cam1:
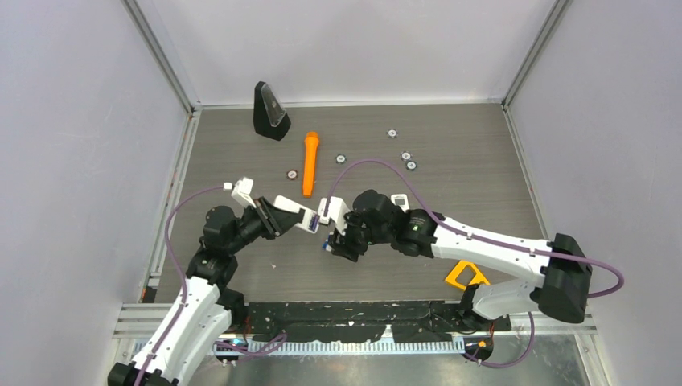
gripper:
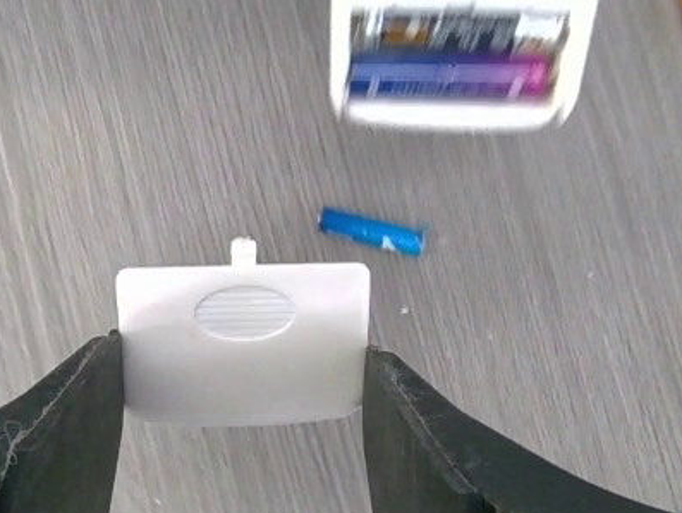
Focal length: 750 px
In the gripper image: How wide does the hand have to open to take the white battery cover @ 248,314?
4.9 centimeters, roughly.

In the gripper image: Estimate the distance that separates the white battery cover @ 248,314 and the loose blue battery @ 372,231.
It's about 15.9 centimeters.

